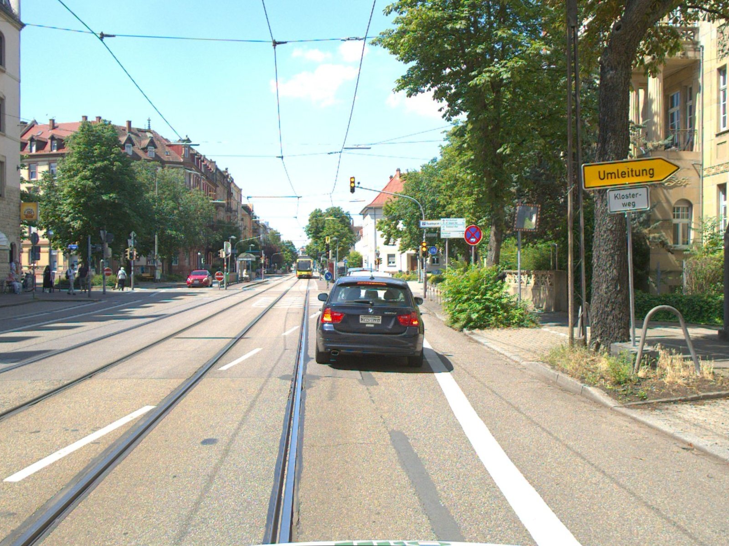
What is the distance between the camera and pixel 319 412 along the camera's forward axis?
811 cm

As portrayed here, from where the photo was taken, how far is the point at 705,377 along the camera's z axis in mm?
9887

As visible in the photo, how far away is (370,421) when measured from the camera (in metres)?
7.57

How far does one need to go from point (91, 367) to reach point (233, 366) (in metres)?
2.28

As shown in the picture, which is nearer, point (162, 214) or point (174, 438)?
point (174, 438)

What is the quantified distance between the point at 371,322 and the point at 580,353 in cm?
345

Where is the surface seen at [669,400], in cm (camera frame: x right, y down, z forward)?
(382, 152, 927)

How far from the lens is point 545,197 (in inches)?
992

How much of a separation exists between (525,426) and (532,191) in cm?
1887

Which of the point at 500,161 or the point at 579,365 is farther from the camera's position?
the point at 500,161

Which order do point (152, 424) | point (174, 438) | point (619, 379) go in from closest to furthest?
point (174, 438)
point (152, 424)
point (619, 379)

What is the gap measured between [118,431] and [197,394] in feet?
7.50

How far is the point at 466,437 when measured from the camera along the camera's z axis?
687 cm

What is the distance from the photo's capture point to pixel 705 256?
2492cm

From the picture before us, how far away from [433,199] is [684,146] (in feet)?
100

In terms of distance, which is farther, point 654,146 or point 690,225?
point 690,225

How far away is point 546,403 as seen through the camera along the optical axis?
920cm

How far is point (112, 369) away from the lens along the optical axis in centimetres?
1145

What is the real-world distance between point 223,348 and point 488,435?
8.45 metres

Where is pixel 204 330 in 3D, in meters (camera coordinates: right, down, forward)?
(-4.12, 1.41, 18.90)

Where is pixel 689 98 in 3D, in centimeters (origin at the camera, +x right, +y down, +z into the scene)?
(1290, -660, 2934)

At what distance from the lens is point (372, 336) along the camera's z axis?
11.3 metres

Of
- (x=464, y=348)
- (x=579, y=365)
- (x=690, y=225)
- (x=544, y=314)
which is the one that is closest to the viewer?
(x=579, y=365)
